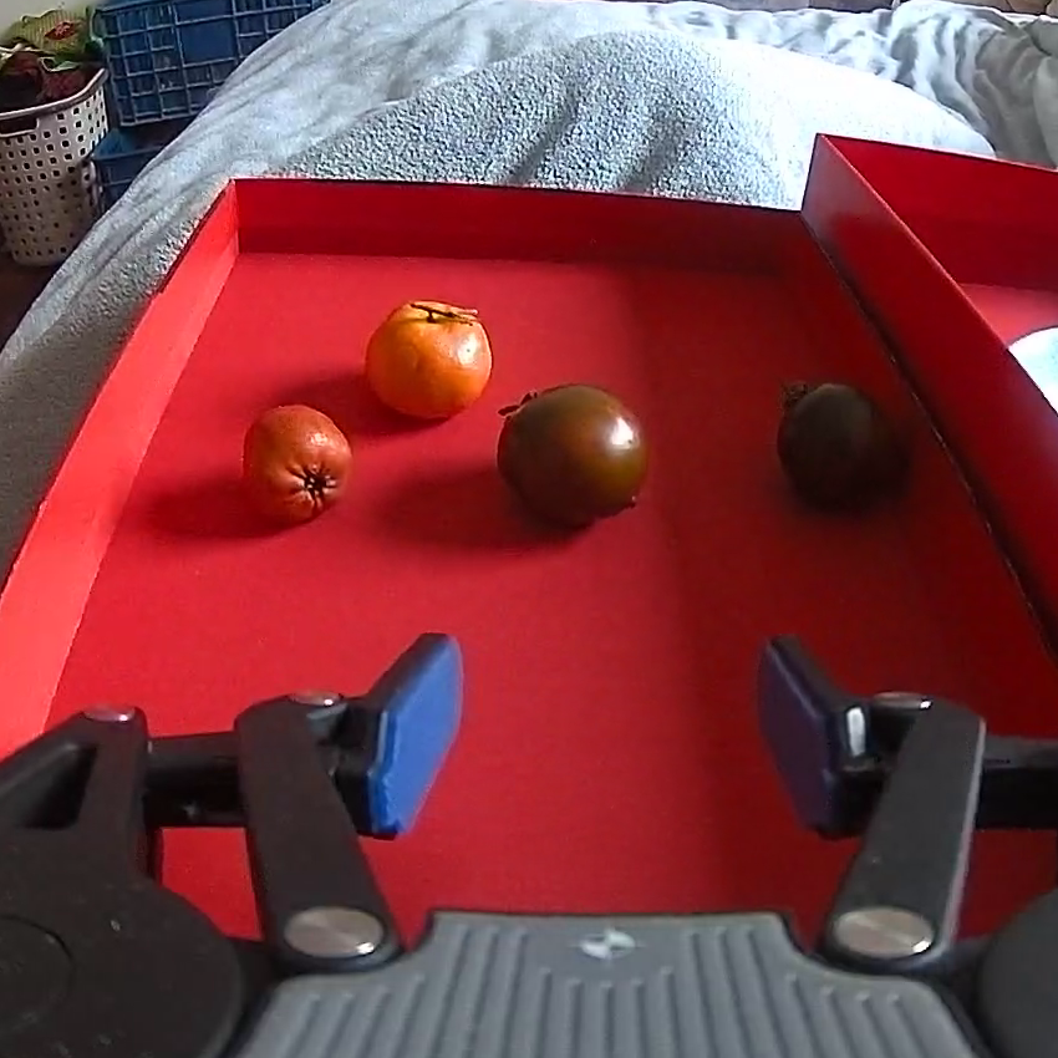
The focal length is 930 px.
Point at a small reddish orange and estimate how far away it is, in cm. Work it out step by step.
Location: (296, 464)
Edge pixels: (298, 405), (298, 524)
Size in pixels = 524 - 405 = 119 px
Physical size ≈ 3.2 cm
Distance = focal length × physical size / size in pixels = 930 × 3.2 / 119 = 25.0 cm
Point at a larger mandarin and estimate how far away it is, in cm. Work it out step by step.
Location: (430, 359)
Edge pixels: (366, 349), (491, 374)
Size in pixels = √((491 - 366)² + (374 - 349)²) = 127 px
Physical size ≈ 3.9 cm
Distance = focal length × physical size / size in pixels = 930 × 3.9 / 127 = 28.6 cm
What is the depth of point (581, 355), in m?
0.325
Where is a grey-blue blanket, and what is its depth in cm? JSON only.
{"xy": [552, 82], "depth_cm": 42.0}
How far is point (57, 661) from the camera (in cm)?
19.3
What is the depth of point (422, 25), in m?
0.892
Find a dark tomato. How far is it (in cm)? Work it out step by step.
Location: (573, 456)
Edge pixels: (503, 482), (640, 425)
Size in pixels = √((640 - 503)² + (482 - 425)²) = 148 px
Physical size ≈ 4.0 cm
Distance = focal length × physical size / size in pixels = 930 × 4.0 / 148 = 25.1 cm
